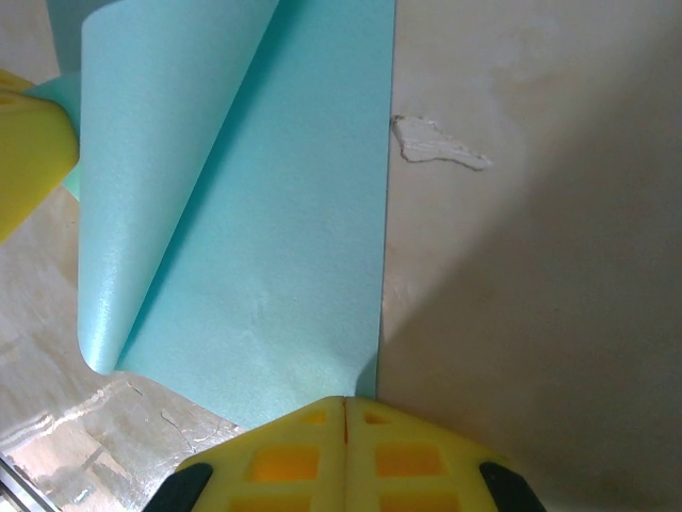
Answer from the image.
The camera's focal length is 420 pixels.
Q: 5 cm: is the sheet at x=278, y=245 farther than that from the camera?
A: Yes.
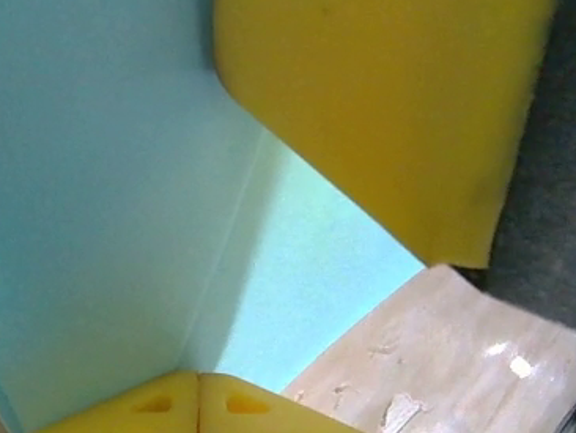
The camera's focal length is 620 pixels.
Q: 10 cm: is the sheet at x=46, y=81 farther than that from the camera?
A: No.
